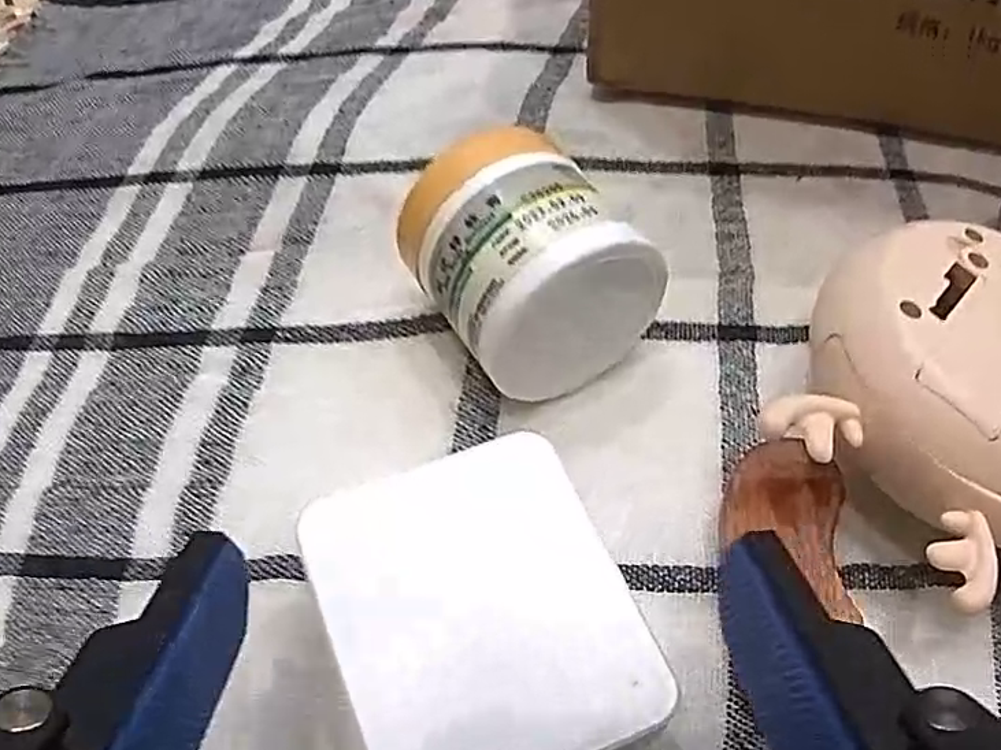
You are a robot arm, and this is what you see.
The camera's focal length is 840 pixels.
Input: Would swinging the camera right bring the beige round toy closer to the middle of the image?
Output: yes
Input: Suppose a robot must pull the beige round toy, not push it, so it ends up further off-centre in the image. Which side of the beige round toy should the gripper hold, right or left?
Output: right
